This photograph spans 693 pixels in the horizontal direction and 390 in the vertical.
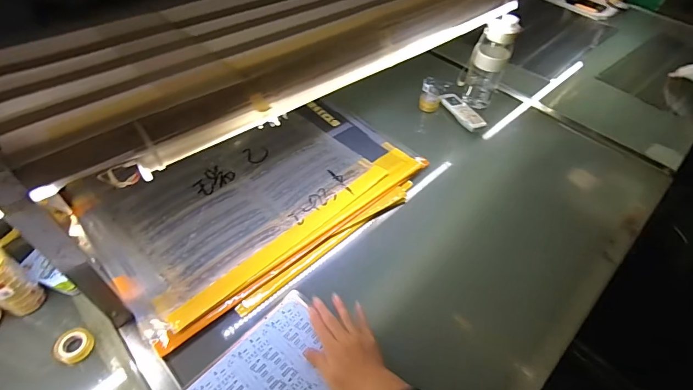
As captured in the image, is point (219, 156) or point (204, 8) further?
point (219, 156)

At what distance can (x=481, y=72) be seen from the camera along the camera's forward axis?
3.087 ft

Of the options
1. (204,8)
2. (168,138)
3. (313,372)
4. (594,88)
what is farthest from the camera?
(594,88)

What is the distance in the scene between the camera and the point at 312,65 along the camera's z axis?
55.5 cm

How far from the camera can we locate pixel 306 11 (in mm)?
666

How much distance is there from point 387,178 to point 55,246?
55.5cm

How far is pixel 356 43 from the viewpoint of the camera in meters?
0.595

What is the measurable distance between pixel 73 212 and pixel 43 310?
18.4cm

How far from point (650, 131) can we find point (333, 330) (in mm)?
1041

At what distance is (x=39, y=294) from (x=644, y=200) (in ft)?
3.709

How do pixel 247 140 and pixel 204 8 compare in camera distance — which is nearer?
pixel 204 8

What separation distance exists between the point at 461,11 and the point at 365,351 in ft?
2.147

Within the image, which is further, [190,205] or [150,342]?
[190,205]

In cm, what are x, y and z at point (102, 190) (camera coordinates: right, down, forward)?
(-45.7, -0.8, 69.7)

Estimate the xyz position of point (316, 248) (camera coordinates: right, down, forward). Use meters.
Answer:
(-0.055, 0.096, 0.671)

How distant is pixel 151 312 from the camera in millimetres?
564

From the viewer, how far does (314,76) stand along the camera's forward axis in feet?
1.818

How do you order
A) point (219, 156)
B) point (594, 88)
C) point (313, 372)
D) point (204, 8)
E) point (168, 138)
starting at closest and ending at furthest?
1. point (168, 138)
2. point (313, 372)
3. point (204, 8)
4. point (219, 156)
5. point (594, 88)

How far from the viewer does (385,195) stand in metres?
0.753

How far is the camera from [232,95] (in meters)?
0.471

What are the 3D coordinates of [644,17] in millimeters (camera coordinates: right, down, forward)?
(1181, -704, 1472)

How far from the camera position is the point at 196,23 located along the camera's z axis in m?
0.571

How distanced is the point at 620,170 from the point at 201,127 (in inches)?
36.65
